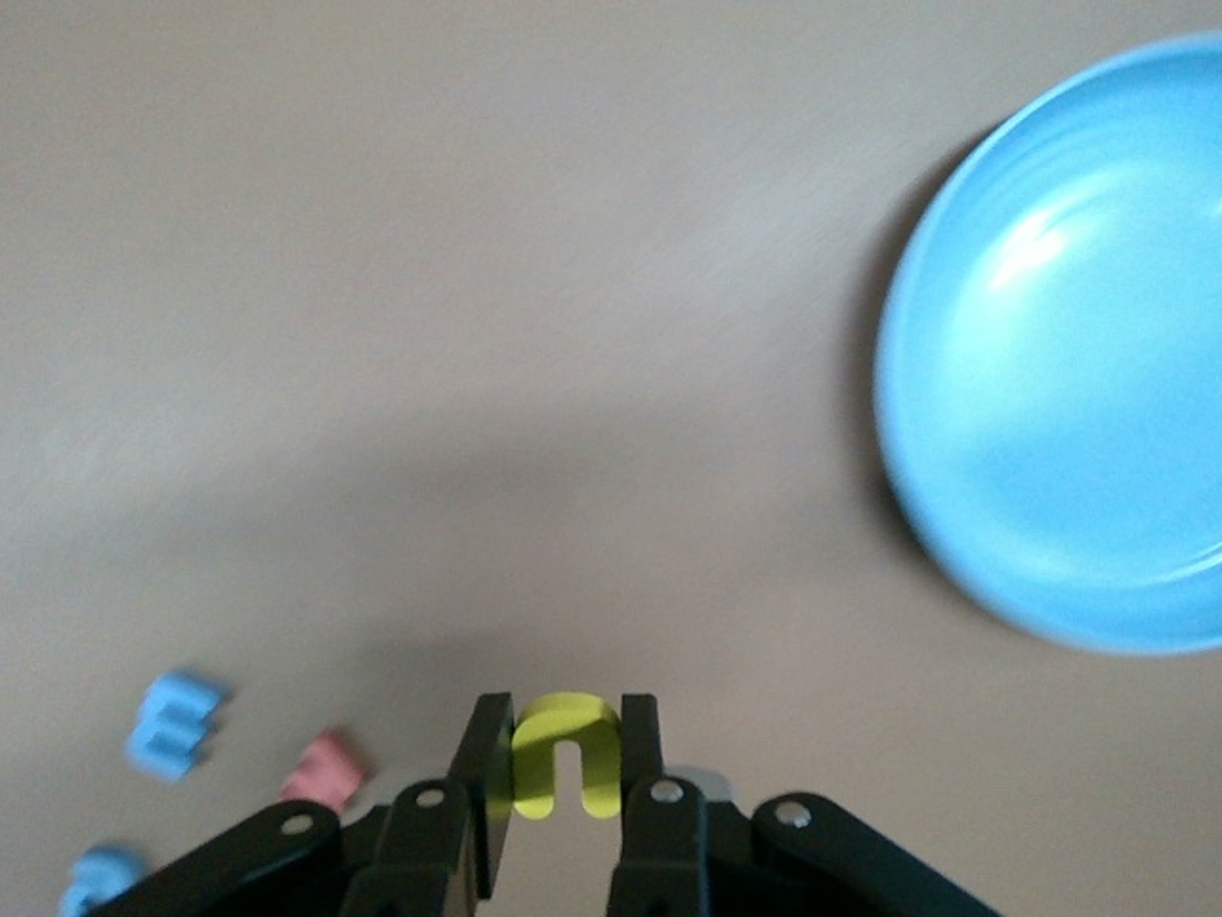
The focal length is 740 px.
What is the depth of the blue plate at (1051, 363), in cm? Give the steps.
Physical size ≈ 17.9 cm
Opposite edges: (1048, 94), (1048, 637)
Size in pixels = 637 - 94 = 543 px
Distance = focal length × physical size / size in pixels = 740 × 17.9 / 543 = 24.4 cm
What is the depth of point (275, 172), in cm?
25.5
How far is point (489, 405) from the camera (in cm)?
26.6
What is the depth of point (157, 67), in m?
0.25
